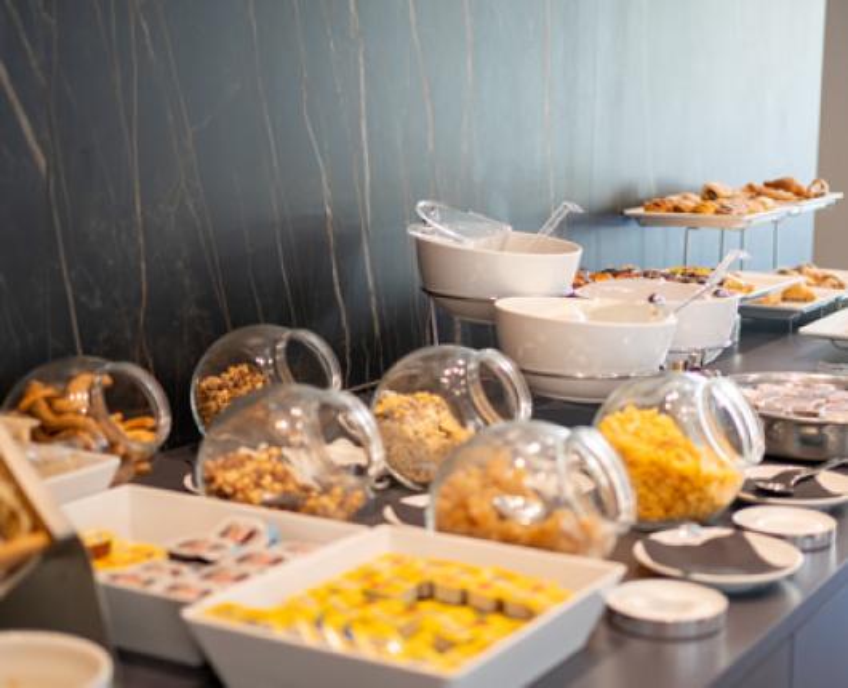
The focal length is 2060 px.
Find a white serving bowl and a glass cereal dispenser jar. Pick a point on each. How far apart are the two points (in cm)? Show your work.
White serving bowl: pixel (583, 335), depth ≈ 248.3 cm
Glass cereal dispenser jar: pixel (535, 488), depth ≈ 194.4 cm
Gap across the image ≈ 17.1 cm
Depth gap = 248.3 - 194.4 = 53.9 cm
Total distance = √(gap across the image² + depth gap²) = √(17.1² + 53.9²) = 56.5 cm
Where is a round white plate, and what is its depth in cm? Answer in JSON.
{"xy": [727, 581], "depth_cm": 199.1}
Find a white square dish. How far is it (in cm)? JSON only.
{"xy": [167, 527], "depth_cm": 203.1}
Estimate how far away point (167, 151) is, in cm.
244.6
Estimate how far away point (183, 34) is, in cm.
245.3
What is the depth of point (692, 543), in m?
2.10
